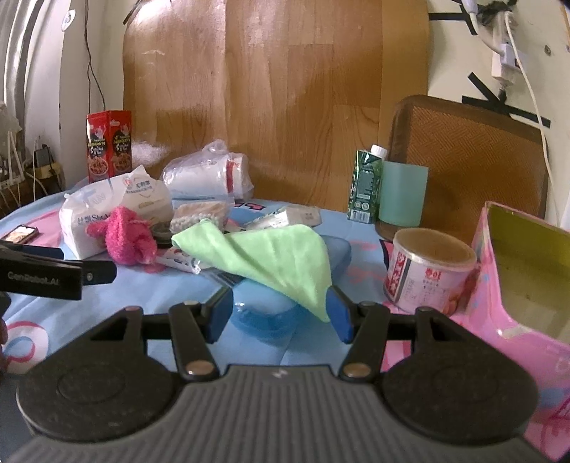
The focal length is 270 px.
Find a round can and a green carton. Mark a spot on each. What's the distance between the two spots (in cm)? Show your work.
Round can: at (427, 270), depth ≈ 17.9 cm
Green carton: at (367, 185), depth ≈ 40.0 cm
Gap across the image ≈ 10.2 cm
Depth gap = 40.0 - 17.9 = 22.1 cm
Total distance = √(gap across the image² + depth gap²) = √(10.2² + 22.1²) = 24.3 cm
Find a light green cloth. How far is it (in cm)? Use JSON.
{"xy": [270, 255], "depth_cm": 18.3}
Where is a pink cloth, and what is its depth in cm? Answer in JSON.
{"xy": [124, 236], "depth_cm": 22.6}
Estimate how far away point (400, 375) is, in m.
0.049
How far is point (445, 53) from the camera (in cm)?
32.7
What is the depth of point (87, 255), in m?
0.245
